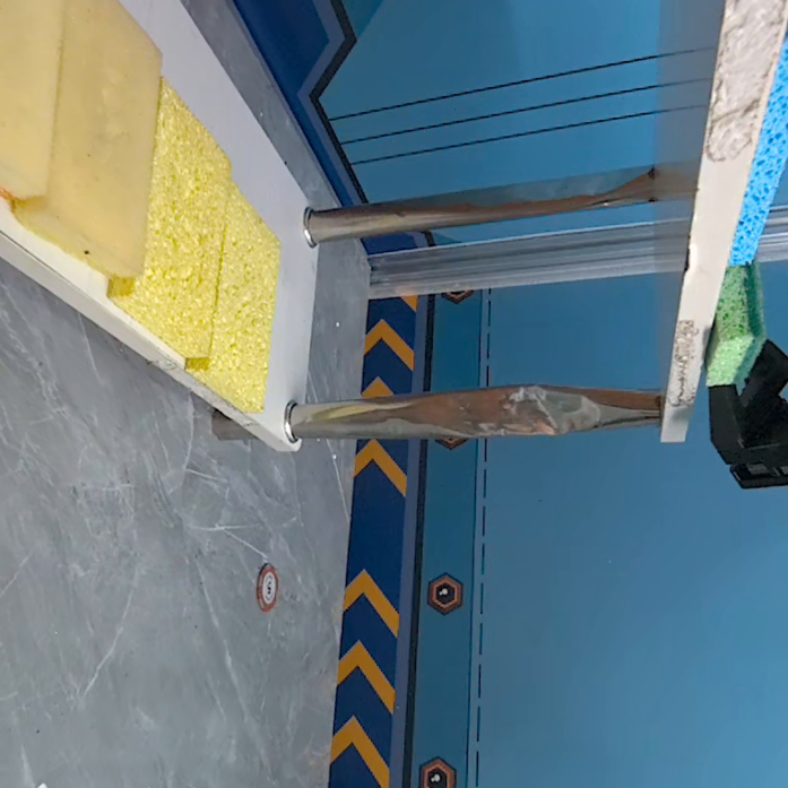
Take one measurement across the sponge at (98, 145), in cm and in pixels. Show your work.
Real size ≈ 11.7 cm
Edges: (74, 251), (129, 16)
Apparent size = √((129 − 74)² + (251 − 16)²) = 241 px
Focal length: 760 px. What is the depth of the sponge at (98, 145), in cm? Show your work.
Depth = focal length × real size ÷ apparent size = 760 × 11.7 ÷ 241 = 36.9 cm
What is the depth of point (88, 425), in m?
0.467
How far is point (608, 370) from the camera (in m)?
0.936
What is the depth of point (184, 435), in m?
0.571
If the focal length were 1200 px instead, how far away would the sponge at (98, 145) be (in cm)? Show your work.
Depth = focal length × real size ÷ apparent size = 1200 × 11.7 ÷ 241 = 58.3 cm
